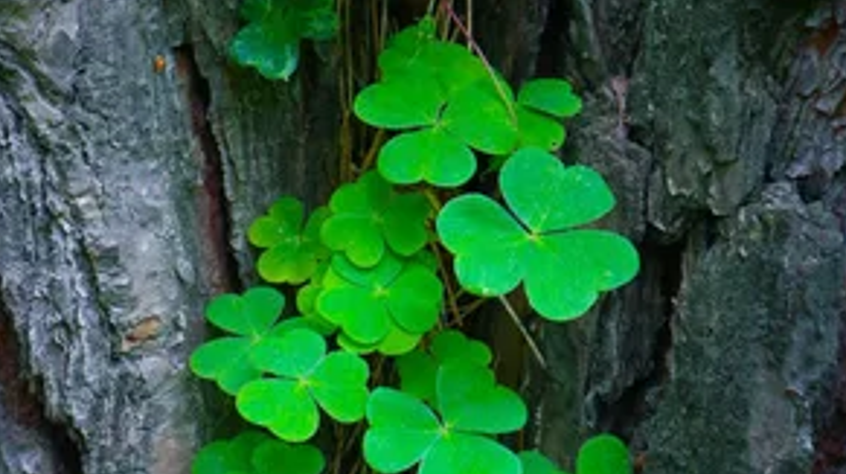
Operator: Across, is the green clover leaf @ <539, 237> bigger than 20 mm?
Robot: yes
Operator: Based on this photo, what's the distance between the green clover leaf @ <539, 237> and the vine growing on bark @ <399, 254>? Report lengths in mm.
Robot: 31
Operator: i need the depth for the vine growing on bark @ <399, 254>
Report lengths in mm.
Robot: 318
